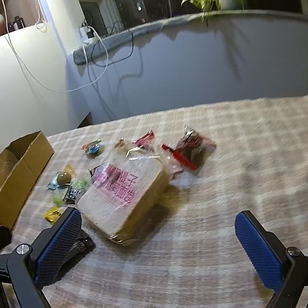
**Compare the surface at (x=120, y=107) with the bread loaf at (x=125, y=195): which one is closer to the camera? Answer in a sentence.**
Comparing the surface at (x=120, y=107) and the bread loaf at (x=125, y=195), the smaller distance from the camera belongs to the bread loaf at (x=125, y=195).

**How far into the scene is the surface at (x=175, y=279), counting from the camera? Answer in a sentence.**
In camera coordinates, the surface at (x=175, y=279) has a depth of 5.7 inches.

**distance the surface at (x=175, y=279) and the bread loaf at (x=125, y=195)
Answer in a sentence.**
The surface at (x=175, y=279) and the bread loaf at (x=125, y=195) are 4.1 inches apart.

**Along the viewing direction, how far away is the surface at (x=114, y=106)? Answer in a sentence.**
The surface at (x=114, y=106) is at a depth of 34.1 inches.

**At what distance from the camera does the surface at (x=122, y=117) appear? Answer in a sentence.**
The range from the camera to the surface at (x=122, y=117) is 35.7 inches.

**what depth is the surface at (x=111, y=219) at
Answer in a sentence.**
In camera coordinates, the surface at (x=111, y=219) has a depth of 7.3 inches.

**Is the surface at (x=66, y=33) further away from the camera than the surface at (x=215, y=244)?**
Yes

